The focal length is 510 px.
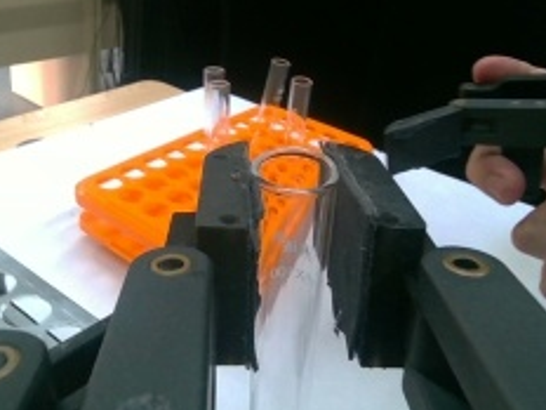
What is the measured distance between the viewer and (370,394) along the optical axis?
0.292 m

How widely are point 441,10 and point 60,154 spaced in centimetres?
88.3

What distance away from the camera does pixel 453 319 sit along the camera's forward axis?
2.60 inches

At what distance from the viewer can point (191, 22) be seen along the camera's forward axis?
145.3cm

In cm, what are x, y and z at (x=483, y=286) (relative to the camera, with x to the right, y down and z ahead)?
(2.8, 1.1, 7.2)

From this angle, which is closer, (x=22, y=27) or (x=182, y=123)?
(x=182, y=123)

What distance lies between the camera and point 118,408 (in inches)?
1.94

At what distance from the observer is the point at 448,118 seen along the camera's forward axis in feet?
0.798

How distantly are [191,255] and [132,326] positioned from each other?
1.8cm

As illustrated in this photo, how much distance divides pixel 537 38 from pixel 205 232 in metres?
1.084

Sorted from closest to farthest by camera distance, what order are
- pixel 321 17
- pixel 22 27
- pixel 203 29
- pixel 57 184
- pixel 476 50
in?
pixel 57 184 → pixel 476 50 → pixel 321 17 → pixel 203 29 → pixel 22 27

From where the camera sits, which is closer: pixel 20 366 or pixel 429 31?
pixel 20 366

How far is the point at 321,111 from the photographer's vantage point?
130.6 centimetres

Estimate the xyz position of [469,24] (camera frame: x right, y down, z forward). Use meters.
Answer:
(0.393, -0.363, 1.038)

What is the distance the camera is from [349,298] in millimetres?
90

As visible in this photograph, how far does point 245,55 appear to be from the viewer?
4.560 ft

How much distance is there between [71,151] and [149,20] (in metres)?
1.102

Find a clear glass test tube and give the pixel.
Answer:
[290, 250]
